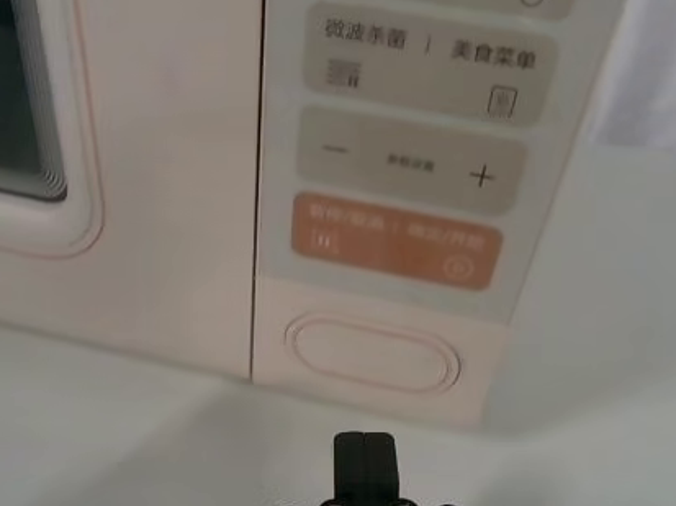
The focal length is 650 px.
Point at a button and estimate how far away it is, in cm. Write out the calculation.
Pixel: (372, 356)
Edge pixels: (287, 334), (454, 374)
Size in pixels = sqrt((454 - 287)^2 + (374 - 334)^2) = 172 px
Real size: about 5.6 cm
Depth = focal length * real size / size in pixels = 650 * 5.6 / 172 = 21.2 cm
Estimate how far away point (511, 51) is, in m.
0.147
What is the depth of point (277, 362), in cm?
22.3
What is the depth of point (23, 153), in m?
0.201
